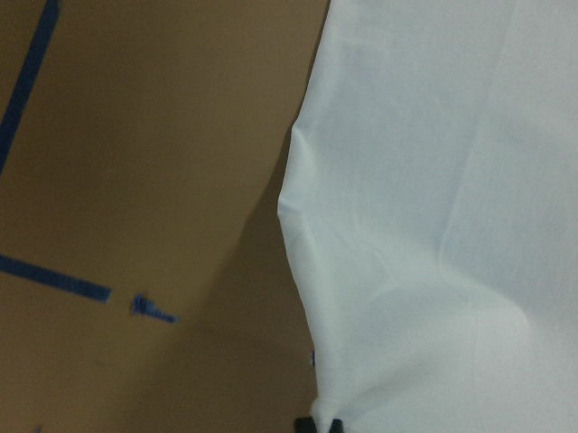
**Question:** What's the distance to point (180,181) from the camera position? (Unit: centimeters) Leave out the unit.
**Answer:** 28.6

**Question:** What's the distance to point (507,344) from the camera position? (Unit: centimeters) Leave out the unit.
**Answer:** 32.5

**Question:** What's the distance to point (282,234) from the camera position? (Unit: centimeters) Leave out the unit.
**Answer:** 29.8

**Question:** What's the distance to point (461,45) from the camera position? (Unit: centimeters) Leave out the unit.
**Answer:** 31.4

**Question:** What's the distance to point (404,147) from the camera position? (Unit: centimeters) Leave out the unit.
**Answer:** 31.1

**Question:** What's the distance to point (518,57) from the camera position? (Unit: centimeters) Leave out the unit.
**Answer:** 32.3

